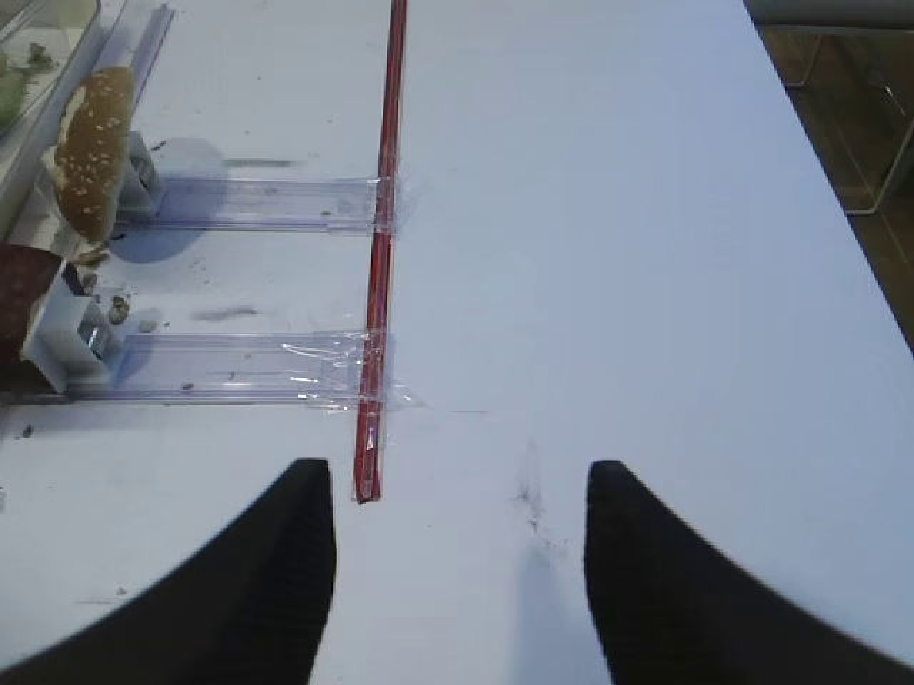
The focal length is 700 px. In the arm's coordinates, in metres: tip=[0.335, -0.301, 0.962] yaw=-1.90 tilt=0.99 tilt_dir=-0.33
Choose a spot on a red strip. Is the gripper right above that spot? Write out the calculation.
Red strip: pixel (380, 257)
Going straight down, the gripper lands at: (456, 675)
Gap right in the picture ≈ -0.042 m
Gap up in the picture ≈ 0.203 m
Picture right, in the arm's axes = (cos(yaw), sin(yaw)) = (cos(-1.90), sin(-1.90)) = (-0.323, -0.946)
Picture up, in the arm's axes = (-sin(yaw), cos(yaw)) = (0.946, -0.323)
Move = gap right × picture right + gap up × picture up = -0.042 × (-0.323, -0.946) + 0.203 × (0.946, -0.323) = (0.206, -0.026) m
Goal = tip + move = (0.335, -0.301) + (0.206, -0.026) = (0.541, -0.327) m
Distance to move = √(0.206² + (-0.026)²) = 0.208 m
Lined up (within 0.02 m)? 0.208 ≥ 0.02, so no
